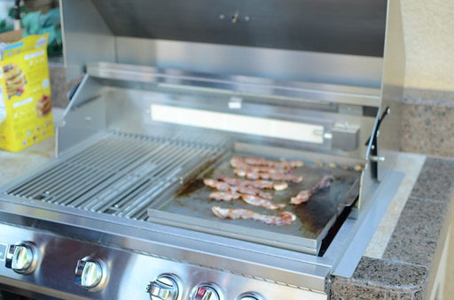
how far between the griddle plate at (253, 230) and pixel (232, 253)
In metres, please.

Approximately 0.07 meters

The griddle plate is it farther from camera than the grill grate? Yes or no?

No

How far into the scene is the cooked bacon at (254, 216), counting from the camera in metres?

Approximately 1.77 meters

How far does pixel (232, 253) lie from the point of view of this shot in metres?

Approximately 1.64 meters

